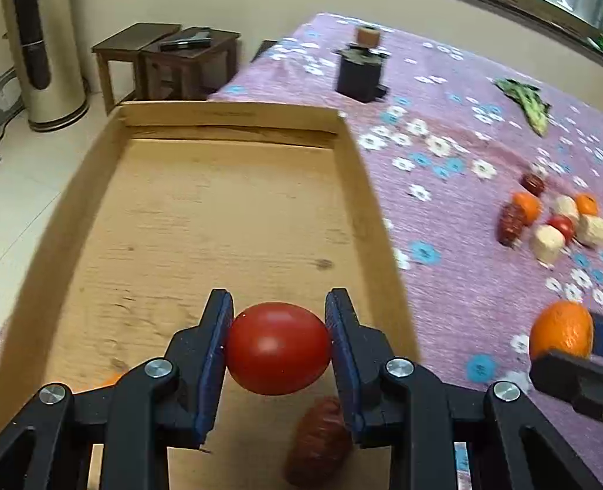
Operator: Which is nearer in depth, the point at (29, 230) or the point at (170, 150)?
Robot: the point at (170, 150)
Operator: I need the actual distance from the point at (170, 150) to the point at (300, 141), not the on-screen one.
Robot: around 11.7 centimeters
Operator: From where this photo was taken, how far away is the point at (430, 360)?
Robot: around 21.2 centimeters
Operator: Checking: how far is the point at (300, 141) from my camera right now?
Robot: around 31.8 centimeters
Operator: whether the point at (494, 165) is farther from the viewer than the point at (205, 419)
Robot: yes
